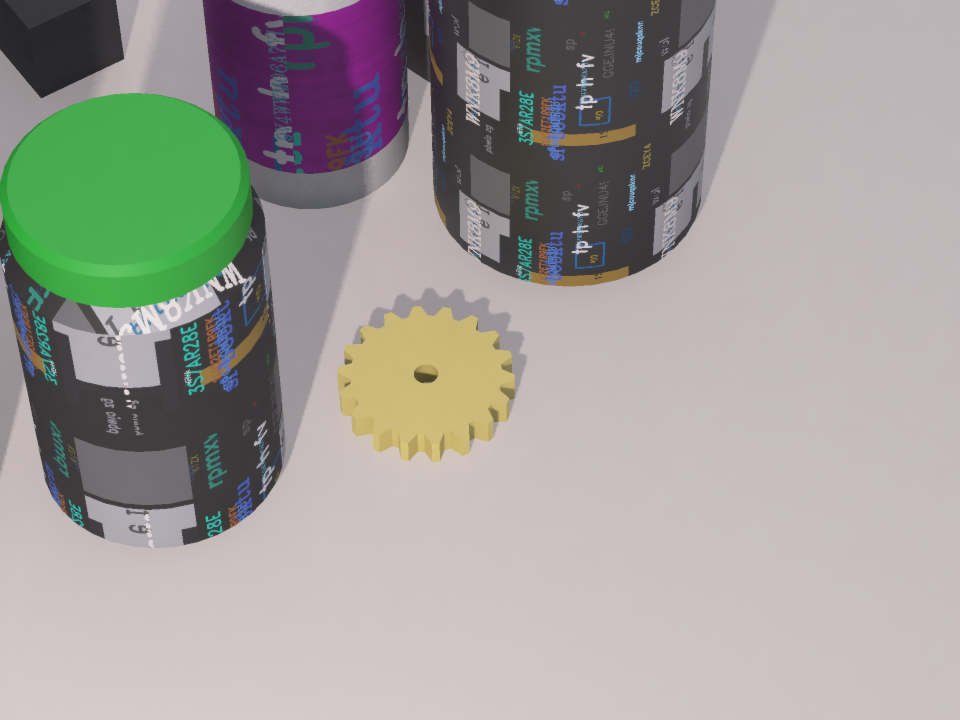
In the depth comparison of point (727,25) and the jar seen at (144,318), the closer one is the jar seen at (144,318).
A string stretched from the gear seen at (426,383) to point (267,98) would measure 3.6 inches.
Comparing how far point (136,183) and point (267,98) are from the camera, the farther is point (267,98).
